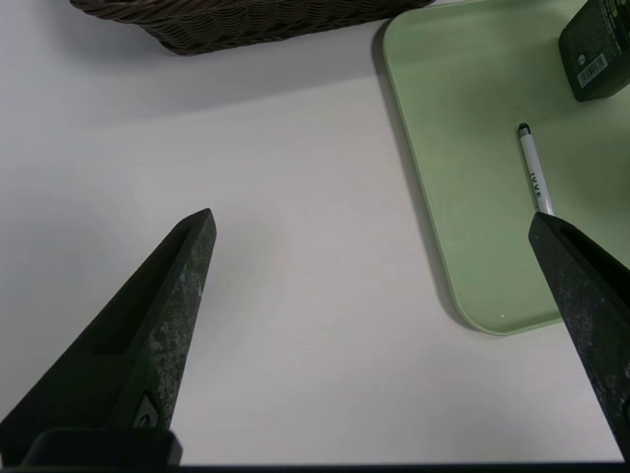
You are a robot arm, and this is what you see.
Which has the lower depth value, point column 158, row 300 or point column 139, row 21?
point column 158, row 300
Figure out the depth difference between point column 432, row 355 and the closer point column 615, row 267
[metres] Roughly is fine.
approx. 0.21 meters
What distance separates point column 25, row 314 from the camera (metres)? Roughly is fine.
approx. 0.31 meters
